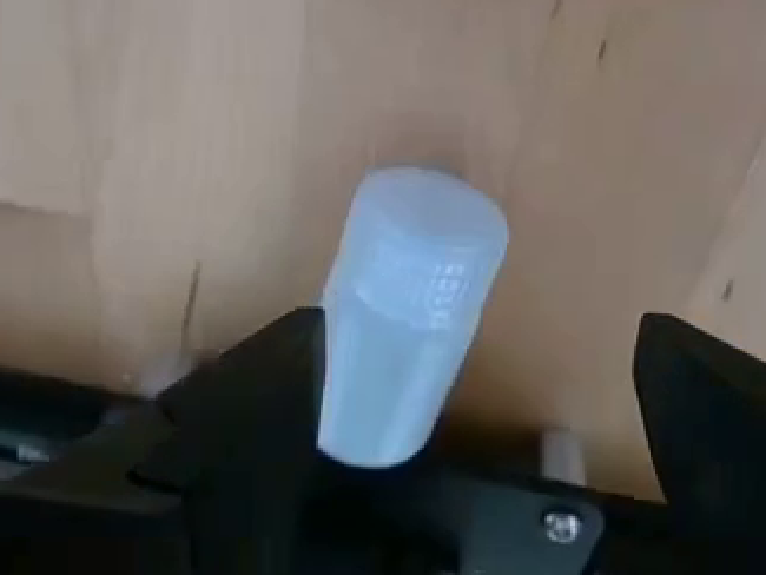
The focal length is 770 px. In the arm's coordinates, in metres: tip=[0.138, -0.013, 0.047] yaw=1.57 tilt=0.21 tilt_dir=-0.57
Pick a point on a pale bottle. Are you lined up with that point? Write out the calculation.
Pale bottle: at (408, 321)
Going straight down, the gripper lands at: (495, 158)
Gap right in the image ≈ -0.016 m
Gap up in the image ≈ -0.025 m
Image right, in the arm's axes = (cos(yaw), sin(yaw)) = (cos(1.57), sin(1.57)) = (0.001, 1.000)
Image up, in the arm's axes = (-sin(yaw), cos(yaw)) = (-1.000, 0.001)
Move = gap right × image right + gap up × image up = -0.016 × (0.001, 1.000) + (-0.025) × (-1.000, 0.001) = (0.025, -0.016) m
Target = tip + move = (0.138, -0.013) + (0.025, -0.016) = (0.163, -0.029) m
Length of the move = √(0.025² + (-0.016)²) = 0.030 m
Lined up (within 0.02 m)? 0.030 ≥ 0.02, so no
